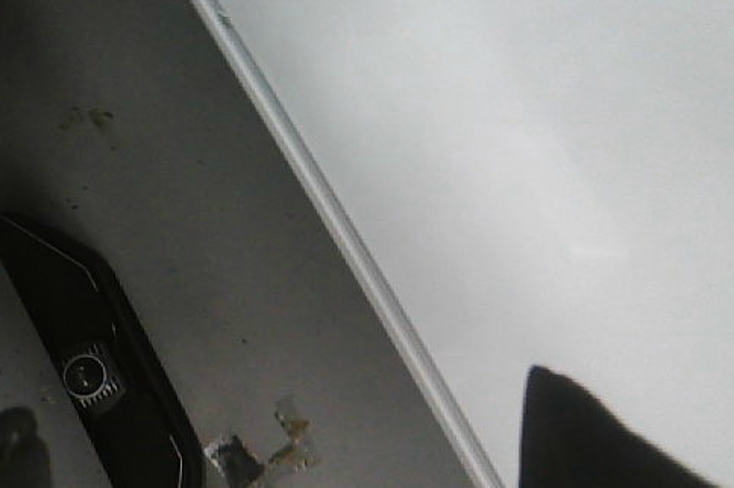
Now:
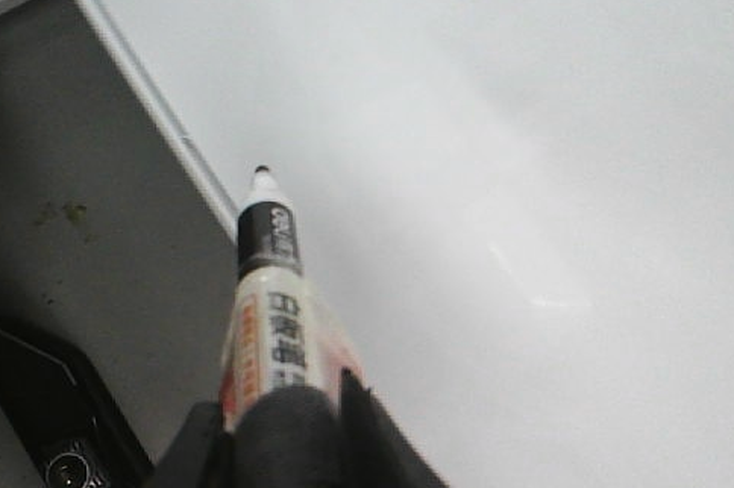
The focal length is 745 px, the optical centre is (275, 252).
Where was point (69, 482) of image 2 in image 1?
[85, 383]
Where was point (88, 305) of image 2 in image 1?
[112, 213]
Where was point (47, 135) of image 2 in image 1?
[79, 37]
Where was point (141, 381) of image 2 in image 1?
[161, 293]
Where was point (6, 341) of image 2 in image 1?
[29, 241]
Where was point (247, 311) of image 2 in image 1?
moved
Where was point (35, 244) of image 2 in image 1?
[61, 148]
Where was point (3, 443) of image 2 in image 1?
[23, 337]
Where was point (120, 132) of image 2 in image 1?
[153, 39]
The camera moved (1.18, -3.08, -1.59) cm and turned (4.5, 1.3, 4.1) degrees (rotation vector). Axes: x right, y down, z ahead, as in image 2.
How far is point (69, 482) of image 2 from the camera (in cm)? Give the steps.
In image 1: (85, 383)
Lens distortion: small
With the camera's turn undone = (85, 383) rotated by (-4.5, -1.3, -4.1) degrees = (76, 460)
Parallax in y = 460 - 482 = -22 px
Pixels from centre = 460 - 252 = 208 px
Depth = (focal length * move down - pixels from centre * move ahead) / parallax = (745 * (-3.08) - 208 * (-1.59)) / (-22) = (-2294.6 - (-330.72)) / (-22) = -1963.88 / (-22) = 89.3 cm
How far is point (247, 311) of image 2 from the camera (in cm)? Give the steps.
In image 1: it moved, so can't triangulate
Depth ~ 14.6 cm
